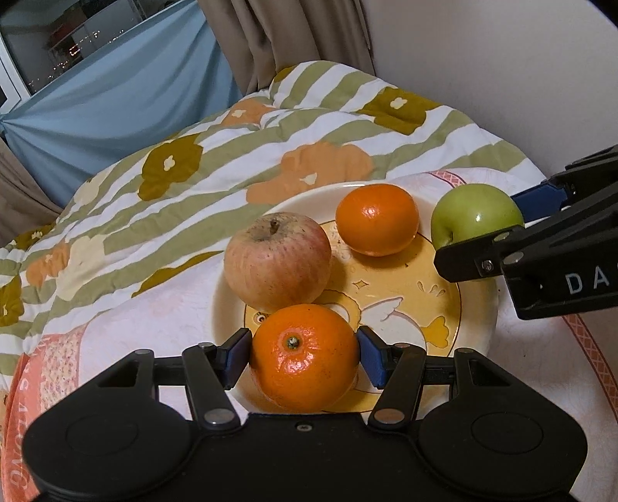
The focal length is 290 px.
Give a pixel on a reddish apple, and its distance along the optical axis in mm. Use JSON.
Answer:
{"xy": [278, 262], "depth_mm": 165}

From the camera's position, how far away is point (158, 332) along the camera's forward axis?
23.9 cm

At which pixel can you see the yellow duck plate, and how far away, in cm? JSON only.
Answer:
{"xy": [479, 316], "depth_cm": 15.1}

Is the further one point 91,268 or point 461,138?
point 91,268

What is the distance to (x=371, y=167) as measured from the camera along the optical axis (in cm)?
56.3

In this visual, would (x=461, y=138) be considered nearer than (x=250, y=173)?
Yes

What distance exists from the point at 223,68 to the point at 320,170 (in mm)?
932

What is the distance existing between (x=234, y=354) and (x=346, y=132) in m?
0.640

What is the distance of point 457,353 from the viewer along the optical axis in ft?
0.300

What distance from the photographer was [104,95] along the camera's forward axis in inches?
34.92

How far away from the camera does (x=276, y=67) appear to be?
2.958 feet

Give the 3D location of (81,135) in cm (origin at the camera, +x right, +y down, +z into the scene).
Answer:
(-105.6, -63.4, 94.8)

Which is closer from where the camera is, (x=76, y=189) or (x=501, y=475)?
(x=501, y=475)

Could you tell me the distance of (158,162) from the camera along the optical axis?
2.537 feet

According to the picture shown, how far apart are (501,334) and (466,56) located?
90.5cm

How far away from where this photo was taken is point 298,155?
642 mm

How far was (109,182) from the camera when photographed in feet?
2.773

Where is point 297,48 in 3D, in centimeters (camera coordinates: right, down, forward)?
(-2.3, -85.2, 87.6)

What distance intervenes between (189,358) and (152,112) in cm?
138.6
